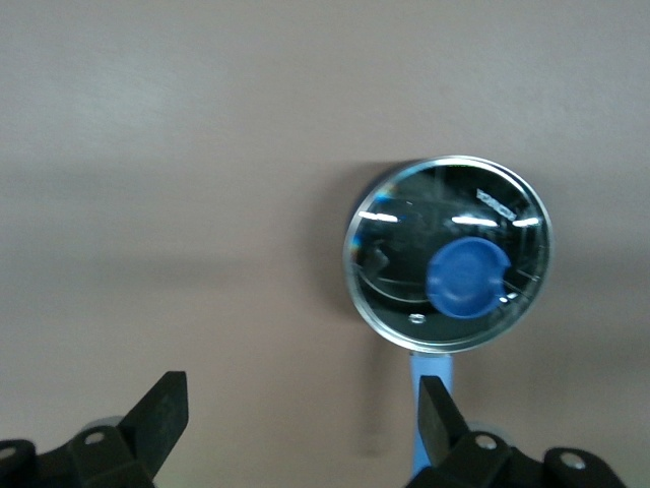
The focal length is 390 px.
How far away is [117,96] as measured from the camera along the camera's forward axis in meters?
0.370

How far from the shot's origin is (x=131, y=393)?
45.5 cm

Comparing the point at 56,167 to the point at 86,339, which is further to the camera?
the point at 86,339

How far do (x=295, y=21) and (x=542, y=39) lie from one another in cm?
22.8

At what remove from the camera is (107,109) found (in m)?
0.373

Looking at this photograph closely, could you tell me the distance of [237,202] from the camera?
0.397m

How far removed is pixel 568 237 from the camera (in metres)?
0.407

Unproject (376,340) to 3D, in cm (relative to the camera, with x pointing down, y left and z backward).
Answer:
(10.2, -5.3, -43.8)

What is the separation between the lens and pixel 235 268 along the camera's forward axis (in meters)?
0.415

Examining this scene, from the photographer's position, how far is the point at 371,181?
0.392 metres

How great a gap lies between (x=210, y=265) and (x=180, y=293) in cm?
4.7

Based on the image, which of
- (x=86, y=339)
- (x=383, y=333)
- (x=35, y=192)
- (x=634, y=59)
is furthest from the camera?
(x=86, y=339)

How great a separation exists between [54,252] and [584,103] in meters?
0.552

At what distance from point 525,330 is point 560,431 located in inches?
5.69

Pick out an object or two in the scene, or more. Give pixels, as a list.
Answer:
- glass lid (449, 252)

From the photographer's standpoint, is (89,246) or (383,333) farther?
(89,246)

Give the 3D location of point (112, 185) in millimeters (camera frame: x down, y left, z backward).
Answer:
(-63, 216, -392)

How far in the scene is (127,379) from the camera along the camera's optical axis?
450 mm
